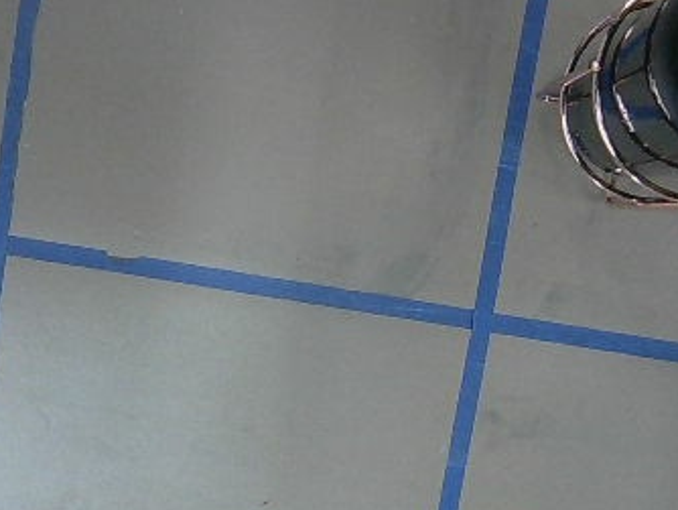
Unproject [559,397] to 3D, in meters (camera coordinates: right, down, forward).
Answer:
(0.111, 0.071, 0.467)

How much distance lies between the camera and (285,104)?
0.464 meters

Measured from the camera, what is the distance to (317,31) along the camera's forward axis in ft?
1.516

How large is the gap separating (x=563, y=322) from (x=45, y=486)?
10.84 inches

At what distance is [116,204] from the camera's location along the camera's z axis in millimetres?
469

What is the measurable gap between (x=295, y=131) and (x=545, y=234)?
13.3 cm

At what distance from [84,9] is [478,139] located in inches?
7.95

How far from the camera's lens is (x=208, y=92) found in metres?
0.465

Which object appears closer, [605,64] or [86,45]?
[605,64]

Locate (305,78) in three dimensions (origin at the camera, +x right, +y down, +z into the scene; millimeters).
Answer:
(-16, -86, 463)

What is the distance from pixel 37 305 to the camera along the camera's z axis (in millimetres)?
473

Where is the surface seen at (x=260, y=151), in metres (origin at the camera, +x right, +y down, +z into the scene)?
(-0.038, -0.051, 0.466)

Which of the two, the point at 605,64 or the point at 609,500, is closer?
the point at 605,64

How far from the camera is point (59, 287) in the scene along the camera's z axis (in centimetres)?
47.2

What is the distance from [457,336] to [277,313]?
0.091 metres

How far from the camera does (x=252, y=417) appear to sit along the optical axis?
472mm

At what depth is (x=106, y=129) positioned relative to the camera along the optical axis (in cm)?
46.8

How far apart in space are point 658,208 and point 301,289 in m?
0.181

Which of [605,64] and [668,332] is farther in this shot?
[668,332]

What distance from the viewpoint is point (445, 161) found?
18.24 inches
